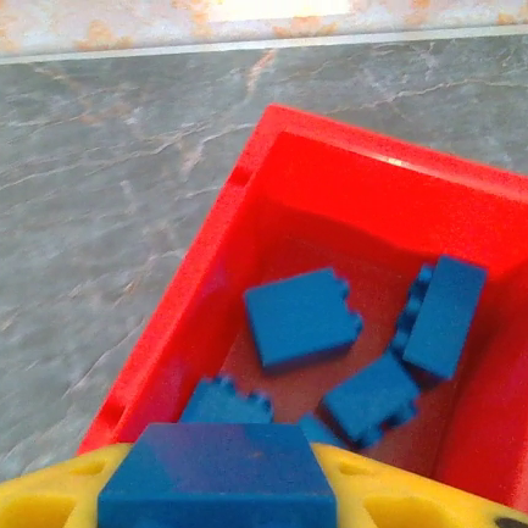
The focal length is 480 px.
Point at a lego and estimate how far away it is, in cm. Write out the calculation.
Position in the image: (216, 482)
Endpoints: (98, 504), (337, 504)
Size in the image = 337 - 98 = 239 px
Actual size ≈ 3.3 cm
Depth = focal length * actual size / size in the image = 480 * 3.3 / 239 = 6.6 cm
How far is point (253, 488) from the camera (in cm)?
6.8
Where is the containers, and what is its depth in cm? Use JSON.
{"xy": [181, 331], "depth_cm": 15.3}
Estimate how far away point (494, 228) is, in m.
0.170
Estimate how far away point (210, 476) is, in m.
0.072
